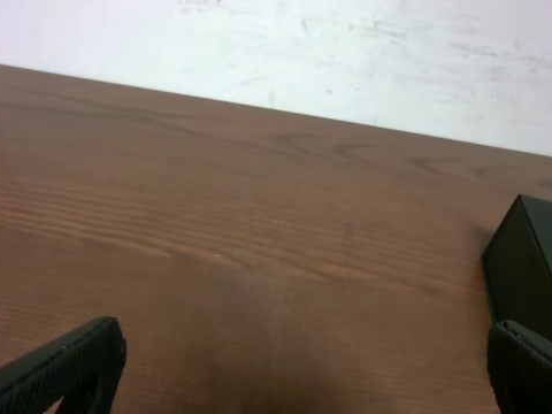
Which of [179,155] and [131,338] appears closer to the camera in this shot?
[131,338]

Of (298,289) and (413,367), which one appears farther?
(298,289)

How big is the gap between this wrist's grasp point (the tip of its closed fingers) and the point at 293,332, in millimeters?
197

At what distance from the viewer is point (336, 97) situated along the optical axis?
58.2cm

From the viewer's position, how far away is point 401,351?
0.902 ft

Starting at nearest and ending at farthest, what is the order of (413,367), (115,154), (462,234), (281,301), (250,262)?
(413,367) < (281,301) < (250,262) < (462,234) < (115,154)

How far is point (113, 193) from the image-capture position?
39.4 cm

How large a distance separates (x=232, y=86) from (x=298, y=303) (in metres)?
0.405

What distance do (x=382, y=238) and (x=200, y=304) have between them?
0.192 metres

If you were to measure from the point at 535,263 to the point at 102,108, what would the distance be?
1.805ft

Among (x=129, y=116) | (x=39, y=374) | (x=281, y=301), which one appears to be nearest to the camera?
(x=39, y=374)

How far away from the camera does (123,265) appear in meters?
0.320

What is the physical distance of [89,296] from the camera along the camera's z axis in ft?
0.960

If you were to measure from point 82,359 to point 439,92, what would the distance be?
0.595 meters

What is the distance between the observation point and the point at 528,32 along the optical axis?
49.1cm

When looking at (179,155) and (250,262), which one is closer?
(250,262)

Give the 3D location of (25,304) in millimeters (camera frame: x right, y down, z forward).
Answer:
(-179, 70, 282)

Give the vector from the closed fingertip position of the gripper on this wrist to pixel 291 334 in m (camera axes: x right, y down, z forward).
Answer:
(0.005, 0.062, 0.186)

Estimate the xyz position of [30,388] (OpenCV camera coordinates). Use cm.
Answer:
(-4.3, 3.2, 6.9)

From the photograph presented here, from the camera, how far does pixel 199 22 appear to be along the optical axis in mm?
549

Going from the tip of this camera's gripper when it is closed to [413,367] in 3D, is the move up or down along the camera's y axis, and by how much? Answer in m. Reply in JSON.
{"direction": "down", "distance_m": 0.084}

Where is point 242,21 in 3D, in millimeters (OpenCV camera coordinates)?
(-47, -266, 539)

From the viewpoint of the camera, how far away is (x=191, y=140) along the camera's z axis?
1.640ft

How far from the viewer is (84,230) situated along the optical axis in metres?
0.348

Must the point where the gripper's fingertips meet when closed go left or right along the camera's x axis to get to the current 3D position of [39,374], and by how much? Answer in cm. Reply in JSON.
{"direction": "left", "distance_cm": 5.0}

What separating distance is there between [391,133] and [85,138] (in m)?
0.434

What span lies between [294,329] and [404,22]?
449 millimetres
